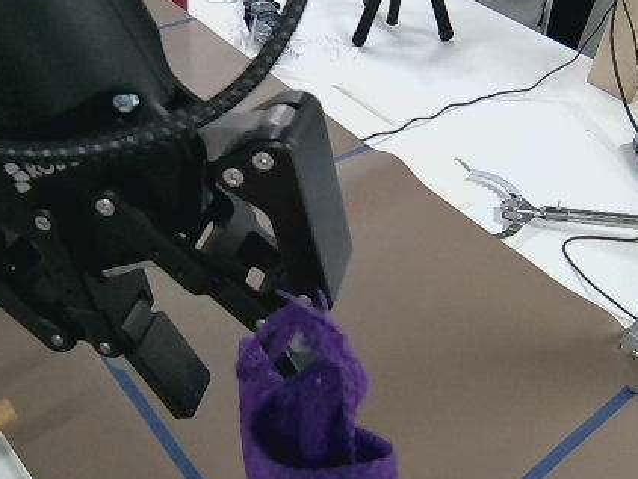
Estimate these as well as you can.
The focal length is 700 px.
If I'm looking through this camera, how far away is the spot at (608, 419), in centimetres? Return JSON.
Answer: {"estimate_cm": 57.9}
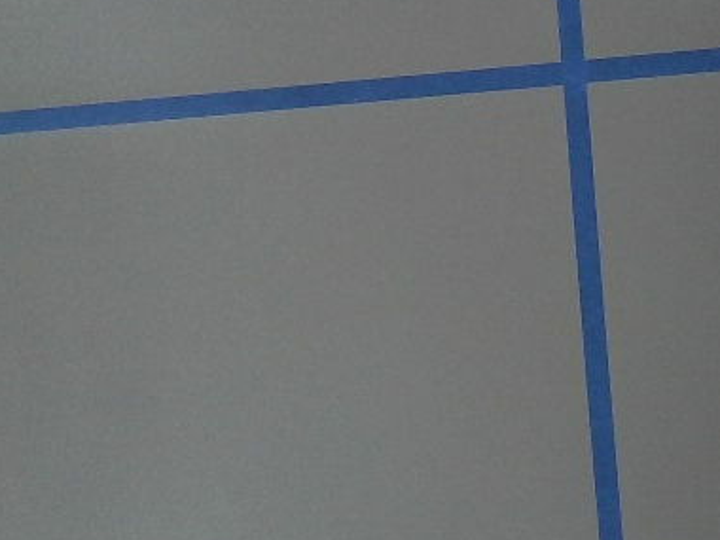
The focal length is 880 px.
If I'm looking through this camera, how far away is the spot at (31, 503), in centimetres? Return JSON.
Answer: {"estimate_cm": 41.4}
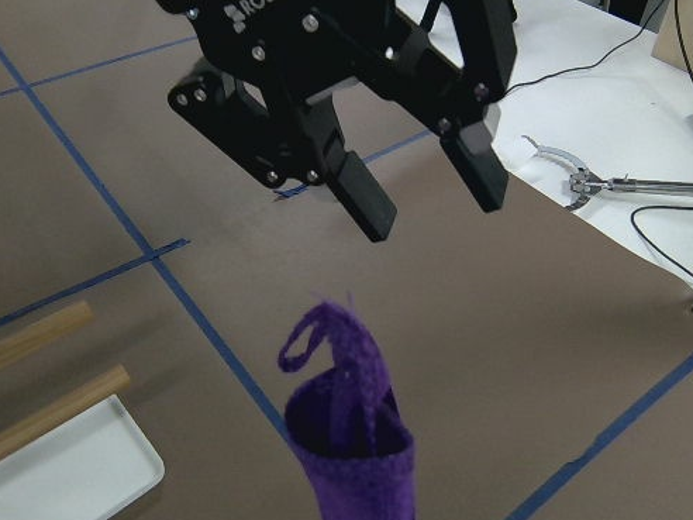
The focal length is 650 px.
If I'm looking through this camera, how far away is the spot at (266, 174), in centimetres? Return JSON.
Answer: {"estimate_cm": 29.9}
